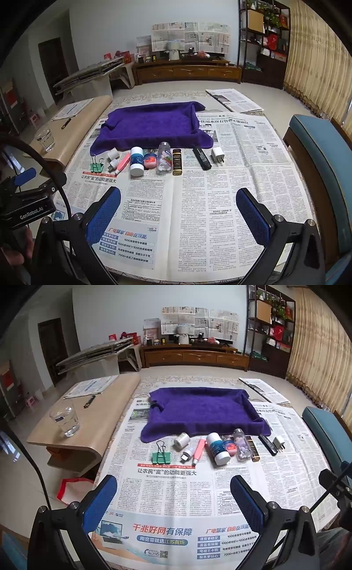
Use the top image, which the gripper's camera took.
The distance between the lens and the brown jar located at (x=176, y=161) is 34.8 cm.
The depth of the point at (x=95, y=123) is 54.5 cm.
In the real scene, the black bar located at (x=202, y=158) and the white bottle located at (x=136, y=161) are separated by 16.7 cm, point to point.
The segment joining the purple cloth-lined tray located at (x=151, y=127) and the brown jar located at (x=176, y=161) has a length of 18.8 cm.
